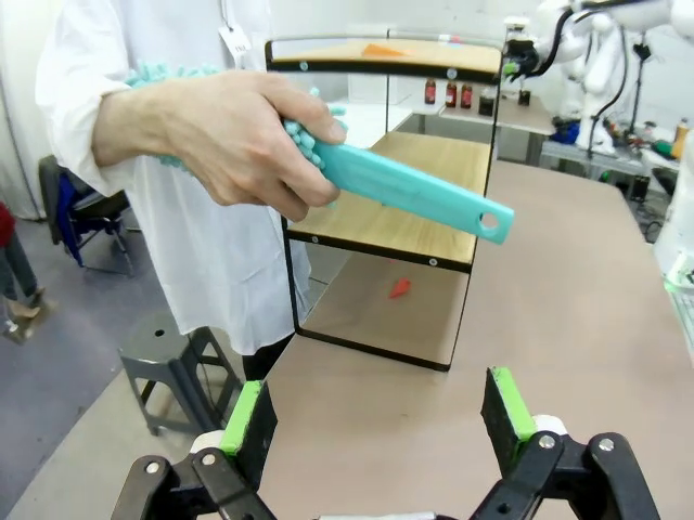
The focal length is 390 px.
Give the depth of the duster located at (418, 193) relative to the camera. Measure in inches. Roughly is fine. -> 10 inches
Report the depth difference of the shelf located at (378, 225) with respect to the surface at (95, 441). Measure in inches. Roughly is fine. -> -30 inches
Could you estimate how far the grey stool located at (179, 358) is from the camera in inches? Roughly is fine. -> 41 inches
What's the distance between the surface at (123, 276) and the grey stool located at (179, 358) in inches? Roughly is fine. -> 53 inches
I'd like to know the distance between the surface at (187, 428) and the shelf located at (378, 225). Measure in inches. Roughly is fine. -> 47 inches
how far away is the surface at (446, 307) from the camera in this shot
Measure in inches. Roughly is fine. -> 22 inches
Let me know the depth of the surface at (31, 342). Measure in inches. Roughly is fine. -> 62 inches
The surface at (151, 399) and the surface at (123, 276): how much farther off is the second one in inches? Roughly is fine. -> 29 inches
